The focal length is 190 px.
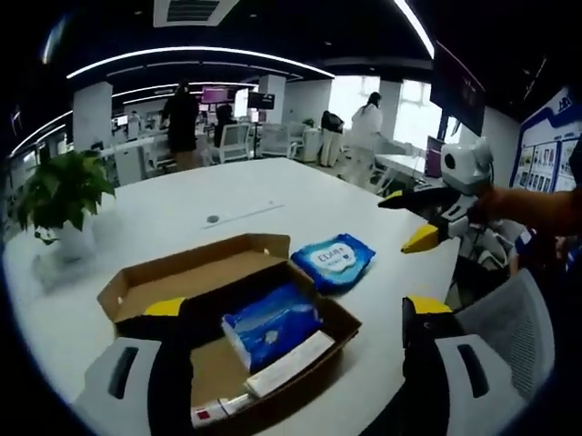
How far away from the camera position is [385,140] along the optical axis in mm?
4227

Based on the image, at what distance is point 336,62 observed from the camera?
3.828 metres

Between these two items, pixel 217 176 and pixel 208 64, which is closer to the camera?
pixel 217 176

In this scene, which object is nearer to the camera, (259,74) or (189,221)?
(189,221)

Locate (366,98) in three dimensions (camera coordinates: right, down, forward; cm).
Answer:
(191.6, -332.5, 446.2)

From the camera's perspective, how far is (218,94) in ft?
8.640

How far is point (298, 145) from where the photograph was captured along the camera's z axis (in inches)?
154.20

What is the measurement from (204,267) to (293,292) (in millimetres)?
193

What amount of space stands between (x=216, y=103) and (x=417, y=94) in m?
4.611

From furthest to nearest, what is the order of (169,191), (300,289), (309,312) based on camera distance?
1. (169,191)
2. (300,289)
3. (309,312)

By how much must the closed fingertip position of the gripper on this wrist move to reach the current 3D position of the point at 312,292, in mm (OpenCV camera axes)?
(23, 60, 140)

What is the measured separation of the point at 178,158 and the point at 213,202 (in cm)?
230.0

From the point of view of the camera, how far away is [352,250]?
1.409ft

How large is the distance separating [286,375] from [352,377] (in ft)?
0.394

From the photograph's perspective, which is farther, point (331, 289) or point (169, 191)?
point (169, 191)

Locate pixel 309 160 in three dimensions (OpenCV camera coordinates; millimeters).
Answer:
(260, -1271, 4255)

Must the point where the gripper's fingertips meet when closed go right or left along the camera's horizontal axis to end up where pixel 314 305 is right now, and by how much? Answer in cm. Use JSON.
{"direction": "right", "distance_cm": 2.6}

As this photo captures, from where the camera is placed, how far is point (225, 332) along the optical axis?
223mm

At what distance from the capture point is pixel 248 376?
0.626 feet

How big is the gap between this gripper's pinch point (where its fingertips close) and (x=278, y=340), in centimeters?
14.7

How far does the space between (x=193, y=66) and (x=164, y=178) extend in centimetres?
551.5

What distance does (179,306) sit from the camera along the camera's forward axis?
0.083 metres

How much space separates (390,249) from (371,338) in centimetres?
29.2

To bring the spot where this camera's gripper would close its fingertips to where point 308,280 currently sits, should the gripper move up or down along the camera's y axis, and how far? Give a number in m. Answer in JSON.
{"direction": "down", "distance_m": 0.041}

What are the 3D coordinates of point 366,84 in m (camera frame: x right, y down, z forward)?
(1.963, -3.777, 4.292)

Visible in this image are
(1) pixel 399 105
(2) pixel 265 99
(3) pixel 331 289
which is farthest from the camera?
(1) pixel 399 105

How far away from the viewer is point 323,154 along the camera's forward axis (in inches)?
164.46
